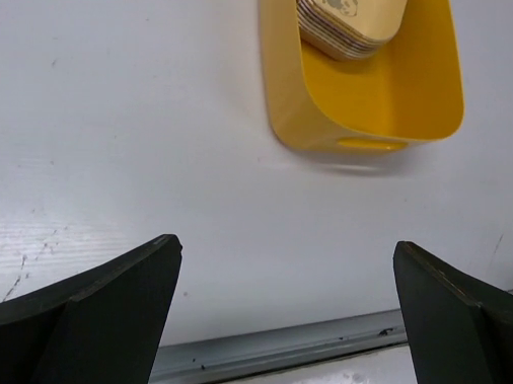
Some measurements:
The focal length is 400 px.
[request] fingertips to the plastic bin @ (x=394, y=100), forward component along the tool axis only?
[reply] about 36.6cm
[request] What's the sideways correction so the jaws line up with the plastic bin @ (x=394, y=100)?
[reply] right: 13.0cm
